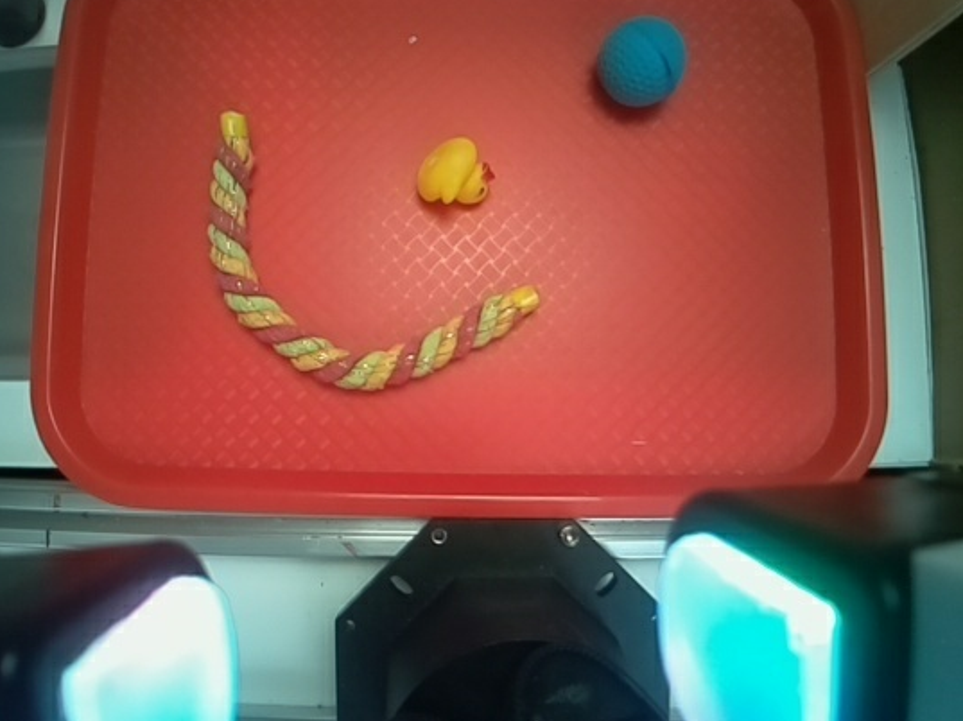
Operator: What's the camera depth reading for the blue ball in cm? Use a full sentence.
Robot: The blue ball lies at roughly 27.2 centimeters from the camera.
Operator: What's the camera depth reading for the yellow duck toy in cm? Use a full sentence.
Robot: The yellow duck toy lies at roughly 27.4 centimeters from the camera.
Operator: How wide is the blue ball from the gripper's point of view in cm? Use a full sentence.
Robot: Width-wise, the blue ball comes in at 4.2 centimeters.
Operator: How far does the yellow duck toy at (452, 173) sit from the blue ball at (641, 61) in cm? Use a full sentence.
Robot: A straight line from the blue ball to the yellow duck toy would be 10.4 centimeters long.
